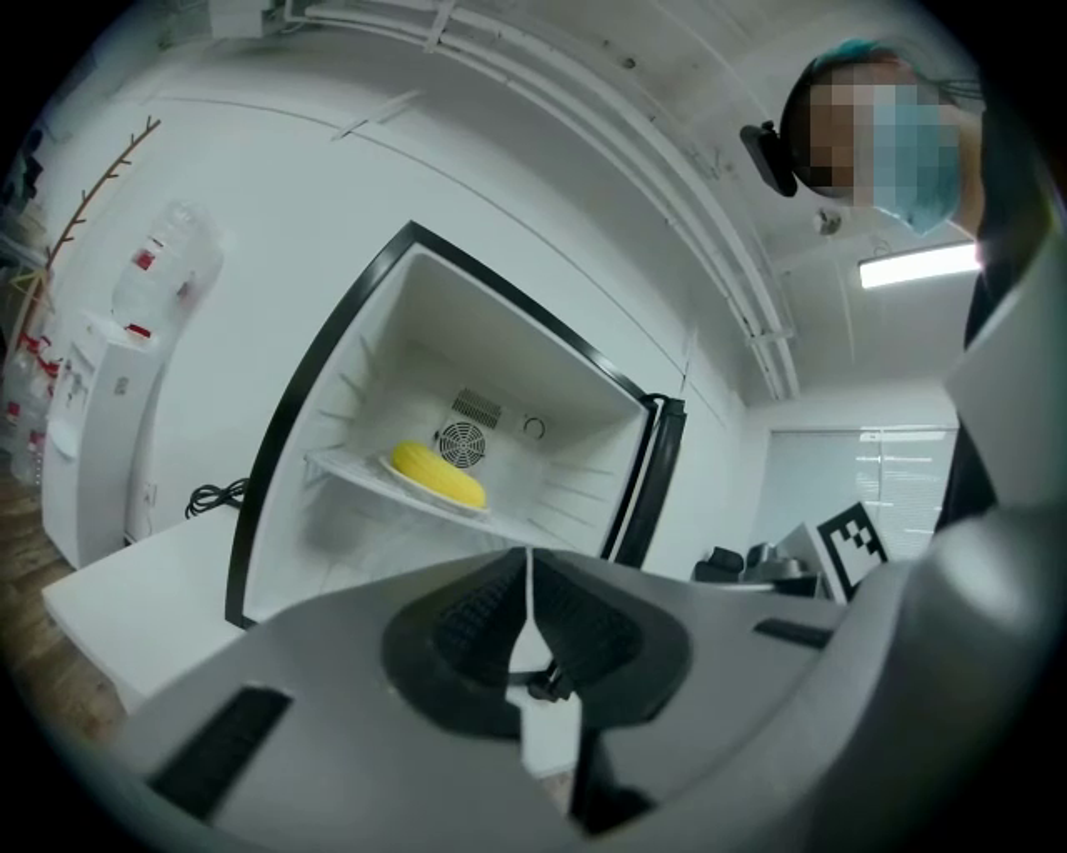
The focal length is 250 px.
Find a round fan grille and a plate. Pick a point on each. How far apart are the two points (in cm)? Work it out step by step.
Round fan grille: pixel (460, 440), depth ≈ 43.1 cm
Plate: pixel (450, 505), depth ≈ 26.6 cm
Gap across the image ≈ 7.2 cm
Depth gap = 43.1 − 26.6 = 16.5 cm
Total distance = √(gap across the image² + depth gap²) = √(7.2² + 16.5²) = 18.0 cm
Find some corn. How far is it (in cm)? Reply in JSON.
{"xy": [412, 457], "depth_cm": 29.3}
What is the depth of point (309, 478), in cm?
21.8
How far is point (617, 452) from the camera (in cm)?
36.5
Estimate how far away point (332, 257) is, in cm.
42.1
